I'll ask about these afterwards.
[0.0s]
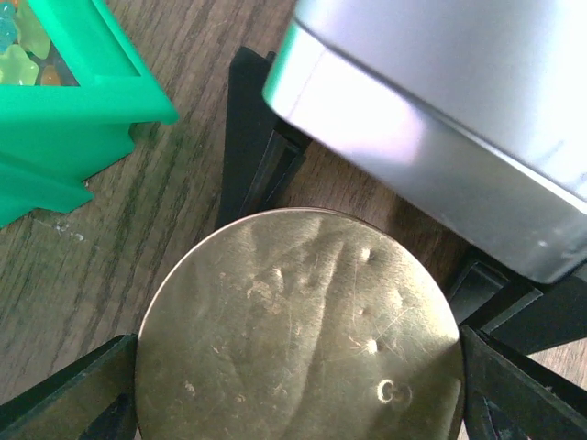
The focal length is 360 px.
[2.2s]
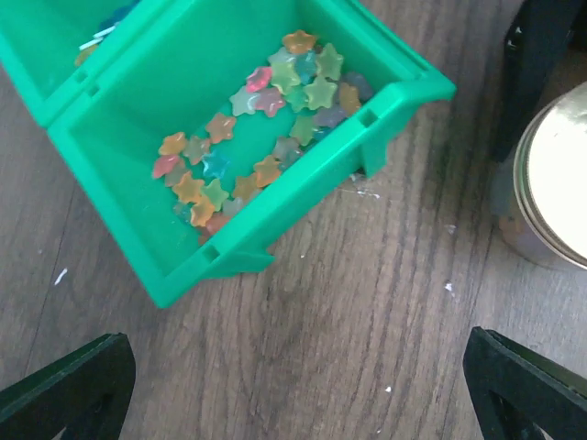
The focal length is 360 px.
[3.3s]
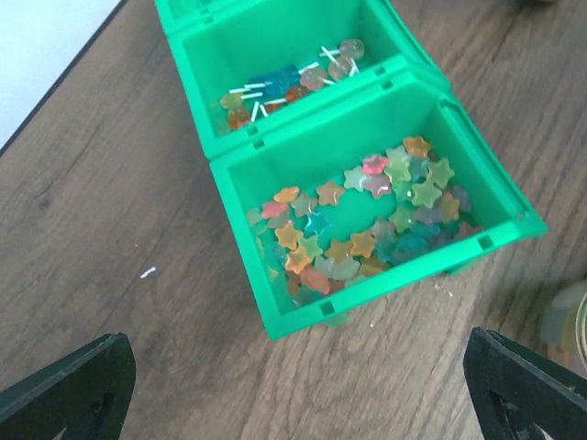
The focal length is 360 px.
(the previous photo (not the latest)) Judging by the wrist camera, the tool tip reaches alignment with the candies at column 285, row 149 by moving up.
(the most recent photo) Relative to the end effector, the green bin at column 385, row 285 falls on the right.
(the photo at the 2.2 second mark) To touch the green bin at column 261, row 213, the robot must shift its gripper 0.6 inches to the left, 0.4 inches up and 2.8 inches forward.
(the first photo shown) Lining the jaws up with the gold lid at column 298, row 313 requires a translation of 0.0 inches to the left and 0.6 inches up.
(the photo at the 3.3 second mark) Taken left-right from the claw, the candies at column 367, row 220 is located 2.1 inches to the right.
